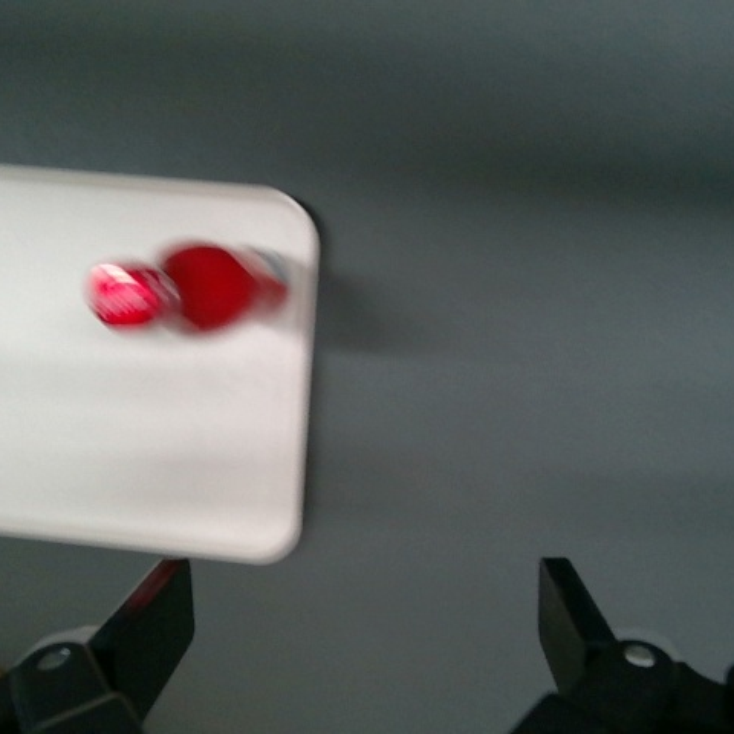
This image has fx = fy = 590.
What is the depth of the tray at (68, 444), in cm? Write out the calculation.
Physical span ≈ 27.3 cm
Opposite edges: (83, 542), (114, 177)
Span in pixels = √((114 - 83)² + (542 - 177)²) = 366 px
Distance = focal length × physical span / span in pixels = 590 × 27.3 / 366 = 44.0 cm
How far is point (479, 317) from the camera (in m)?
0.412
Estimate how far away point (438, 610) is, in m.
0.451
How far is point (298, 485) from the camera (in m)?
0.434
